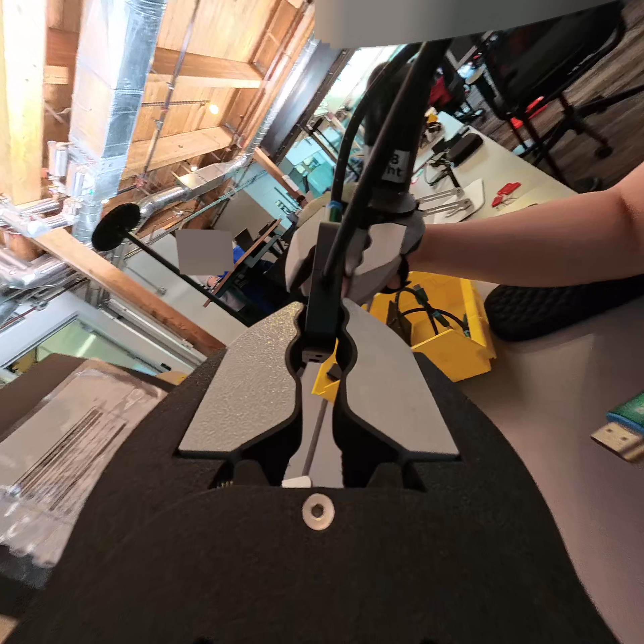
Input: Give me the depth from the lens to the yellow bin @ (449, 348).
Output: ~0.4 m
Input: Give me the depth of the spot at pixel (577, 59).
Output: ~1.4 m
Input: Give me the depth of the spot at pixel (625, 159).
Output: ~1.4 m
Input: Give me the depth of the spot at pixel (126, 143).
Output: ~2.5 m
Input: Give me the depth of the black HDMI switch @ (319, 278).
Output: ~0.1 m
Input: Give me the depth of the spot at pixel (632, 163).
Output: ~1.3 m
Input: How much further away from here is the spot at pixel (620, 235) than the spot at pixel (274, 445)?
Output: ~0.2 m
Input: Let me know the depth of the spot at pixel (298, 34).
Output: ~4.5 m
